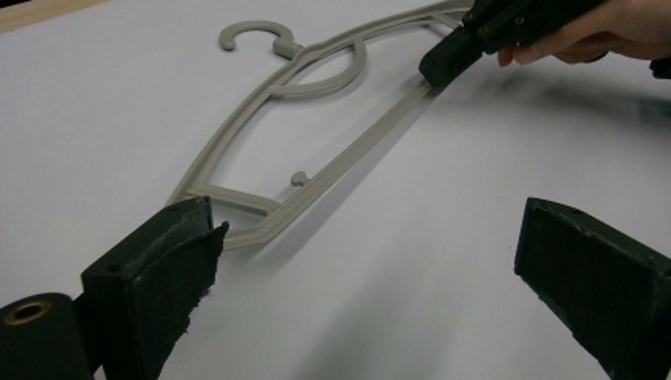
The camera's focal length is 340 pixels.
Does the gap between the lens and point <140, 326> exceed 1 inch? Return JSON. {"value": true}
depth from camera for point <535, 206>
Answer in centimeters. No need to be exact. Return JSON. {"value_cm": 9}
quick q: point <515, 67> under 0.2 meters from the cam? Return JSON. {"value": false}
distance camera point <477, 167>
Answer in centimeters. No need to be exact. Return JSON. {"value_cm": 24}
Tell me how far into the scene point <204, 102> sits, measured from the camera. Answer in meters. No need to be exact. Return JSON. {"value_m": 0.26}
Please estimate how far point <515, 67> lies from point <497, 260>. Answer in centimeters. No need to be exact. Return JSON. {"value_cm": 23}
